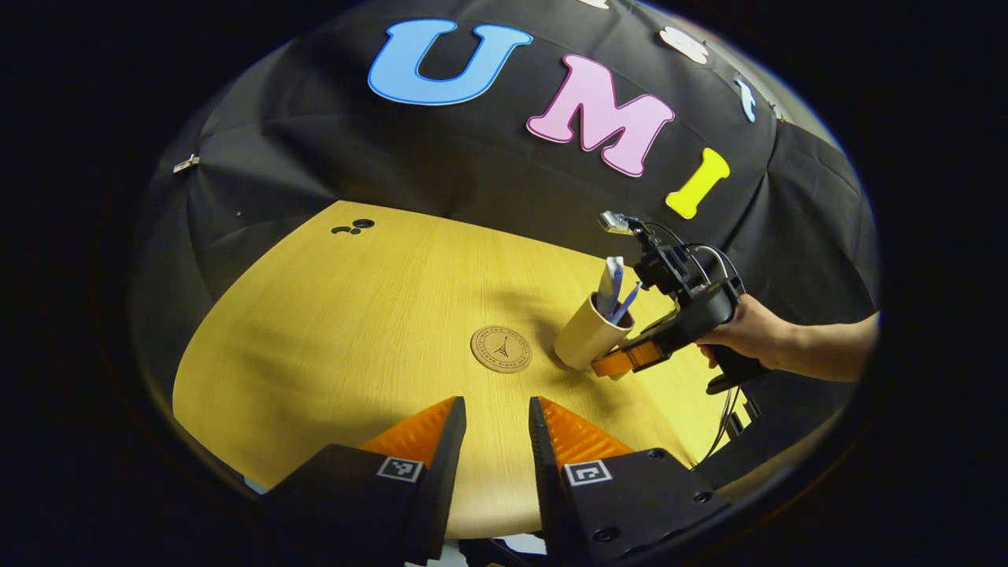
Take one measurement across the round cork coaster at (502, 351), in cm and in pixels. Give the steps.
Actual span ~ 8.6 cm
Edges: (471, 339), (530, 359)
Span in pixels = sqrt((530 - 471)**2 + (359 - 339)**2) = 62 px
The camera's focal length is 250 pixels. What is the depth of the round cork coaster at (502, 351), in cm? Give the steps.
Depth = focal length * actual span / span in pixels = 250 * 8.6 / 62 = 34.7 cm
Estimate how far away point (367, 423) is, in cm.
18.7
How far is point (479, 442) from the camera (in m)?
0.214
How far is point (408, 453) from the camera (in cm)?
7.9
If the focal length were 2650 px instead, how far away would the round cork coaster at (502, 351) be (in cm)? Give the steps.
Depth = focal length * actual span / span in pixels = 2650 * 8.6 / 62 = 367.6 cm
